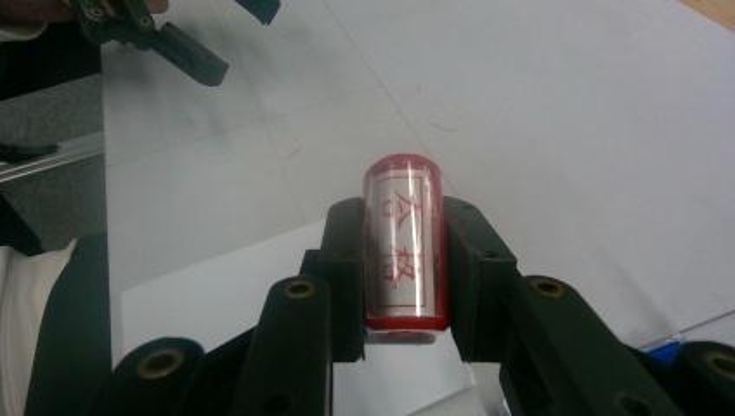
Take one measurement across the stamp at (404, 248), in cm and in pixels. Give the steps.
Physical size ≈ 4.2 cm
Edge pixels: (401, 154), (407, 329)
Size in pixels = sqrt((407 - 401)^2 + (329 - 154)^2) = 175 px
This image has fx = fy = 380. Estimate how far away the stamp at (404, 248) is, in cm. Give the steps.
Distance from the camera = focal length * physical size / size in pixels = 380 * 4.2 / 175 = 9.1 cm
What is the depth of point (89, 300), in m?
0.242
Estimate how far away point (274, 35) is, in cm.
32.3
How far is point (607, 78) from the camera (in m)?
0.286
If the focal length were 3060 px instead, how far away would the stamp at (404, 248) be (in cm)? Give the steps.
Distance from the camera = focal length * physical size / size in pixels = 3060 * 4.2 / 175 = 73.4 cm
